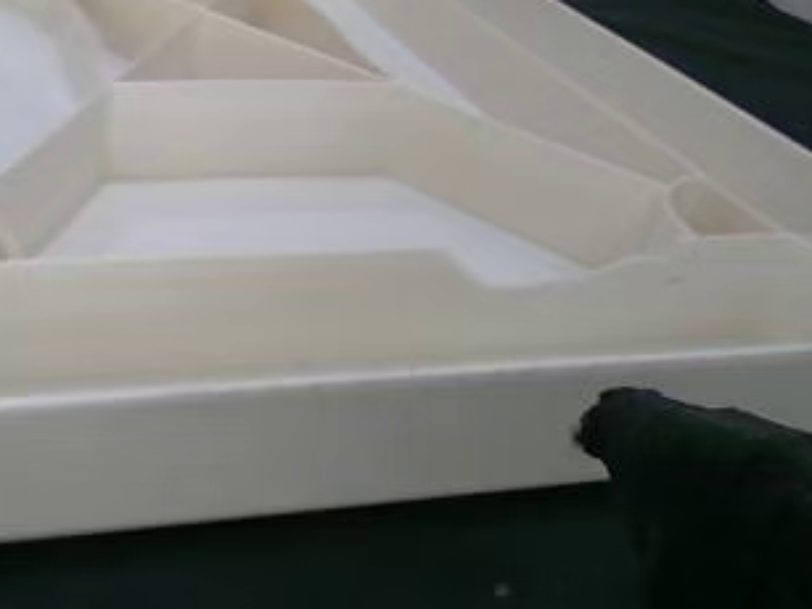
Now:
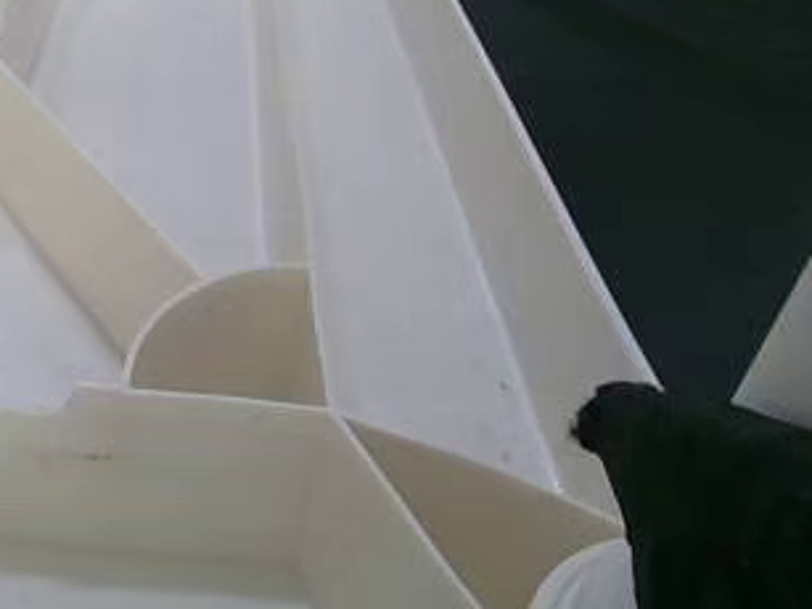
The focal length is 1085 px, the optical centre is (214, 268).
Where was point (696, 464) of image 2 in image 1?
on the gripper
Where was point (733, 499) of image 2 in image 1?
on the gripper
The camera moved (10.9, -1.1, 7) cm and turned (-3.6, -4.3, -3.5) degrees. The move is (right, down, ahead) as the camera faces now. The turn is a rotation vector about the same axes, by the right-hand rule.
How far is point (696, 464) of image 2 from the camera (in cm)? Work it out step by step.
In image 1: it moves with the camera, so can't triangulate
Estimated depth: about 8.3 cm
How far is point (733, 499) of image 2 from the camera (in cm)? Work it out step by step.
In image 1: it moves with the camera, so can't triangulate
Estimated depth: about 7.8 cm
